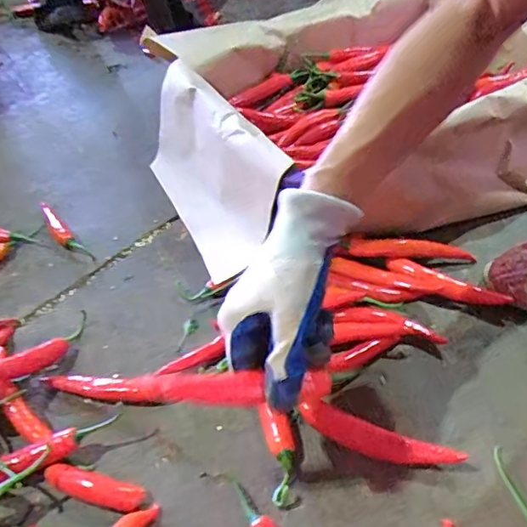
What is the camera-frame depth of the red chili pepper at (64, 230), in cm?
64.8
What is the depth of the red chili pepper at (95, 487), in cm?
41.4
